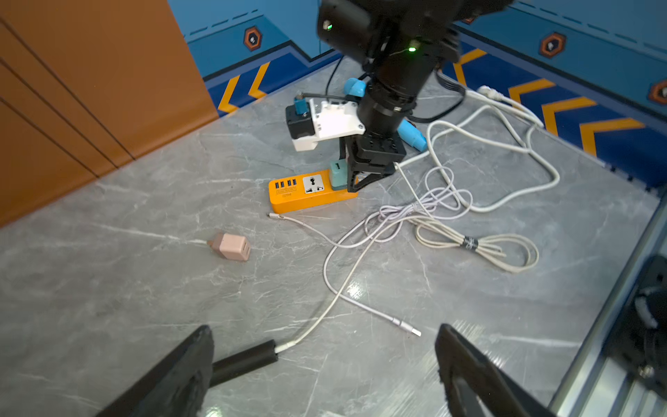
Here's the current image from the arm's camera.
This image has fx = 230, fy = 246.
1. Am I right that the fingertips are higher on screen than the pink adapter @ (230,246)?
No.
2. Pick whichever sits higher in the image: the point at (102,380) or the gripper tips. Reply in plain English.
In the image, the gripper tips appear higher than the point at (102,380).
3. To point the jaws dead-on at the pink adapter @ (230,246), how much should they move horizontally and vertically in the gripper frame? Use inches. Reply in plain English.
The sideways and vertical offset from the gripper's axis to the pink adapter @ (230,246) is 6 inches left and 5 inches down.
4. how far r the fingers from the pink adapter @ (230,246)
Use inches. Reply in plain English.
The distance from the fingertips to the pink adapter @ (230,246) is 11 inches.
